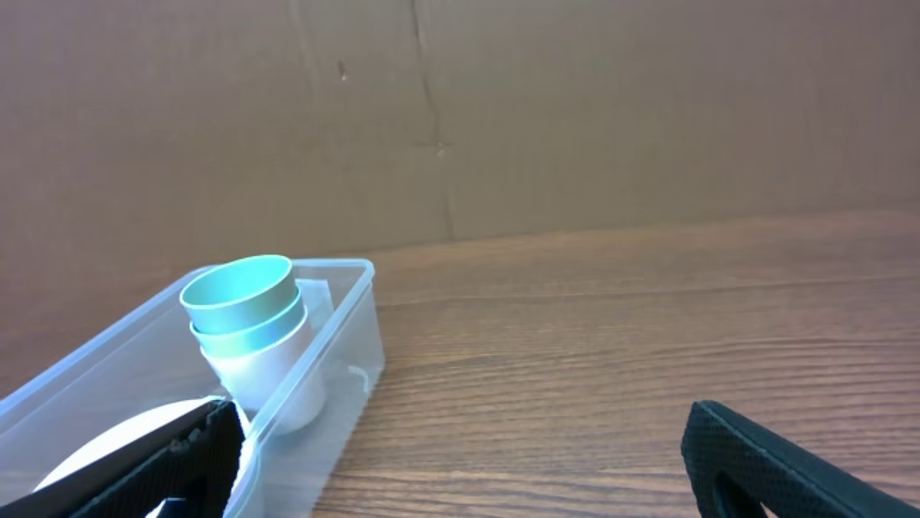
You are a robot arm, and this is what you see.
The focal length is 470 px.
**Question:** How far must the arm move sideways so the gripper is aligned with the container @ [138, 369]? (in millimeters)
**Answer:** left 249mm

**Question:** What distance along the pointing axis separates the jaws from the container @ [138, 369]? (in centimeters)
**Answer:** 21.8cm

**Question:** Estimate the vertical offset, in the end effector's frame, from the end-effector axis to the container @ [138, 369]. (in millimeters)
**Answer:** down 158mm

